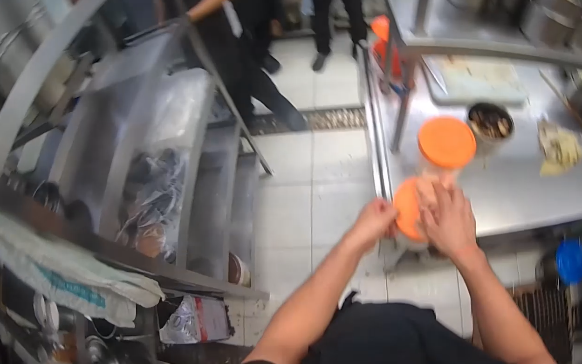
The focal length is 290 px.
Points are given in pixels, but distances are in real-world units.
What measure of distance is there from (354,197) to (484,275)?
1237 millimetres

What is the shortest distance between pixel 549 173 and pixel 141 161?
4.348 ft

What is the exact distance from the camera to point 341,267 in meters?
0.486

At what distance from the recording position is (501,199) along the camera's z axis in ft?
2.181

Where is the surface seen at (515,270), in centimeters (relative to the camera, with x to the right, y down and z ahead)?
(127.1, 53.2, 122.7)

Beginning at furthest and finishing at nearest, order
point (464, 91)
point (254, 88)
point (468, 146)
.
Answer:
point (254, 88) → point (464, 91) → point (468, 146)

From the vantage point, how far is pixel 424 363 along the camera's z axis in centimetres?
24.1

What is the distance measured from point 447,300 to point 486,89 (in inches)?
41.18

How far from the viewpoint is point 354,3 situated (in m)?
1.713

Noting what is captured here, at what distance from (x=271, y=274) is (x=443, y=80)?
122.5 cm

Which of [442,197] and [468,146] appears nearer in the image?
[442,197]

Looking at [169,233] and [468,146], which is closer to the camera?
[468,146]

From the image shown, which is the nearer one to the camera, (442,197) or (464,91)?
(442,197)

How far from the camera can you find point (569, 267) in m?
0.943

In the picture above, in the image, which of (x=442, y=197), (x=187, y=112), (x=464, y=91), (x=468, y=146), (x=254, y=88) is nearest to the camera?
(x=442, y=197)

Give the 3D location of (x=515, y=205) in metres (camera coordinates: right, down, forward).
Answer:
(0.655, 0.071, 0.653)

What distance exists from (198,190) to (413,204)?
1.094 metres

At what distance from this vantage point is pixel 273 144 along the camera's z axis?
194.2cm

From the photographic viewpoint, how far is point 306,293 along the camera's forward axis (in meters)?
0.465

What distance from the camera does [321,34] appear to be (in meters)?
2.072

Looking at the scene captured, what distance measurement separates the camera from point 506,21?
0.462 meters

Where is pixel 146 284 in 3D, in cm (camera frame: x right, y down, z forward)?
(-37.7, 25.0, 62.5)

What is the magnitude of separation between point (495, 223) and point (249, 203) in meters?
1.169
